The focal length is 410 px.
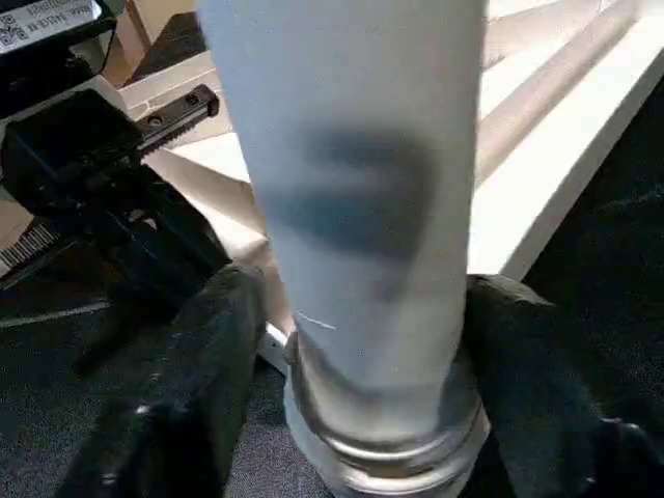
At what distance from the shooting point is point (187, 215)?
185 mm

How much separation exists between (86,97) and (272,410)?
0.156m

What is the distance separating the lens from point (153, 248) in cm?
17.5

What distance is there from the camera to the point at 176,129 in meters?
0.191

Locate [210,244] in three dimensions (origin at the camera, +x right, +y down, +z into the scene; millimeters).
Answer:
(-55, -4, 187)

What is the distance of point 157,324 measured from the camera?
0.742 ft

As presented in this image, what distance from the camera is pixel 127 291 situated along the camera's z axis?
0.818 feet

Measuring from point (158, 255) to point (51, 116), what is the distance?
68 mm

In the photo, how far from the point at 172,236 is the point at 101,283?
0.367 ft

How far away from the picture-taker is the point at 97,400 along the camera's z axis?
0.634ft

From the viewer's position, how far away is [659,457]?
0.047 meters

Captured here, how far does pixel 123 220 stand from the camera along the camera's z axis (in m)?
0.173

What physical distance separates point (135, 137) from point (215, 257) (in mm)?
60

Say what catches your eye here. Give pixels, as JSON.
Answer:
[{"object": "barcode label", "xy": [48, 20]}]

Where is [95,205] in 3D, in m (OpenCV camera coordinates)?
(-0.097, -0.020, 0.167)
